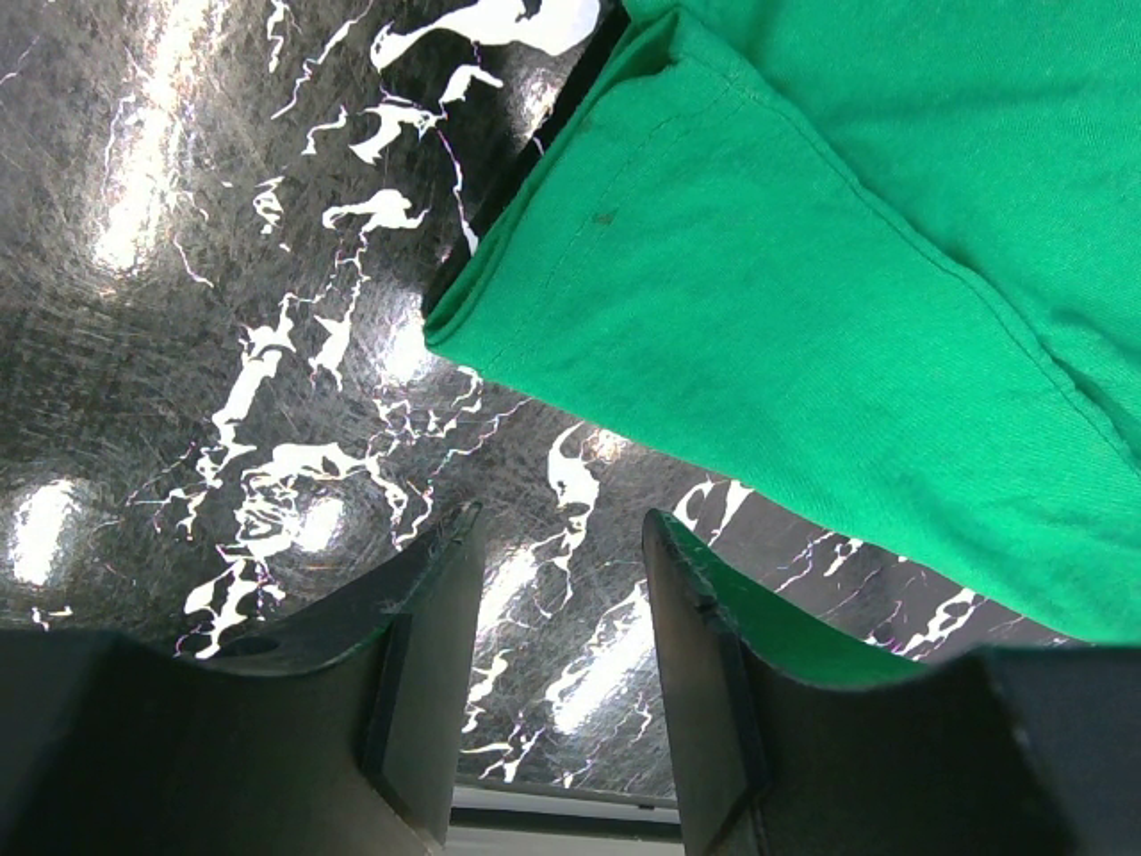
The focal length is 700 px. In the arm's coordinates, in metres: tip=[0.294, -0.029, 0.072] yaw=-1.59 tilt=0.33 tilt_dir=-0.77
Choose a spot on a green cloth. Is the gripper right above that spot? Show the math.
Green cloth: at (822, 248)
Spot straight below the gripper: (520, 385)
Gap right in the image ≈ 0.086 m
Gap up in the image ≈ 0.034 m
Image right, in the arm's axes = (cos(yaw), sin(yaw)) = (cos(-1.59), sin(-1.59)) = (-0.019, -1.000)
Image up, in the arm's axes = (-sin(yaw), cos(yaw)) = (1.000, -0.019)
Move = gap right × image right + gap up × image up = 0.086 × (-0.019, -1.000) + 0.034 × (1.000, -0.019) = (0.032, -0.087) m
Target = tip + move = (0.294, -0.029) + (0.032, -0.087) = (0.326, -0.116) m
Distance to move = √(0.032² + (-0.087)²) = 0.093 m
Lined up (within 0.02 m)? 0.093 ≥ 0.02, so no
